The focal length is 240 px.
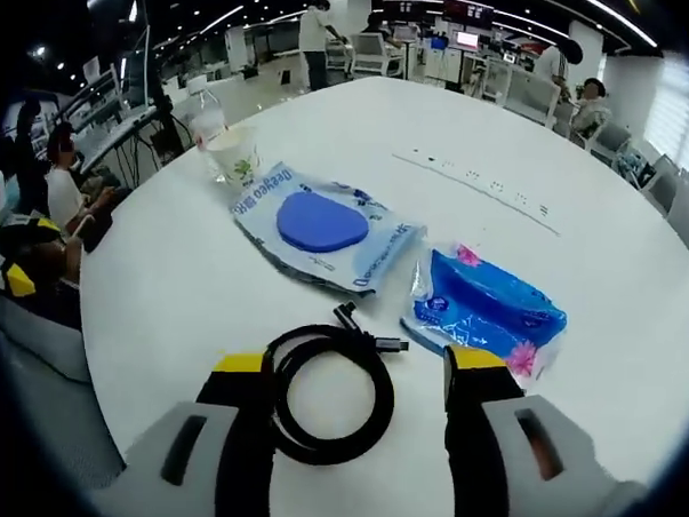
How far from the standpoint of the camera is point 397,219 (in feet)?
0.820

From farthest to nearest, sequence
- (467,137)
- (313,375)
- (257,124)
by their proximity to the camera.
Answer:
(257,124) → (467,137) → (313,375)

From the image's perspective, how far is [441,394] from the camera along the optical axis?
15.0cm

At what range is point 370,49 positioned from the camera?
76.58 inches

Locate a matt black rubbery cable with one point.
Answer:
(328, 390)

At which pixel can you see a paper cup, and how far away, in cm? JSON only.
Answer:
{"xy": [234, 156], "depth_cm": 26.3}

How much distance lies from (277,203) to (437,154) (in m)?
0.267

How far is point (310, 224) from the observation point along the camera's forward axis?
24.8 centimetres

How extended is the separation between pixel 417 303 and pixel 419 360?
0.046 metres

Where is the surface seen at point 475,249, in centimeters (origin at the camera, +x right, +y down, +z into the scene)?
(14.0, -0.8, 23.0)

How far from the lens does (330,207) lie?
0.866 feet

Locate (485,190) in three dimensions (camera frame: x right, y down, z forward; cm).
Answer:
(19.9, -9.6, 29.2)

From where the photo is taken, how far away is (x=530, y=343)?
0.488 ft

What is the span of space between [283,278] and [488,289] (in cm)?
18.1

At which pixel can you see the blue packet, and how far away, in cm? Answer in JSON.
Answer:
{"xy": [487, 309], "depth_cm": 16.6}

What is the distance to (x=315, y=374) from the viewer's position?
16.9 cm

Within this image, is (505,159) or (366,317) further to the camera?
(505,159)

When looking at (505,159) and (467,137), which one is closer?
(505,159)

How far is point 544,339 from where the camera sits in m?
0.140

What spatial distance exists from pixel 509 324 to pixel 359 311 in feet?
0.419
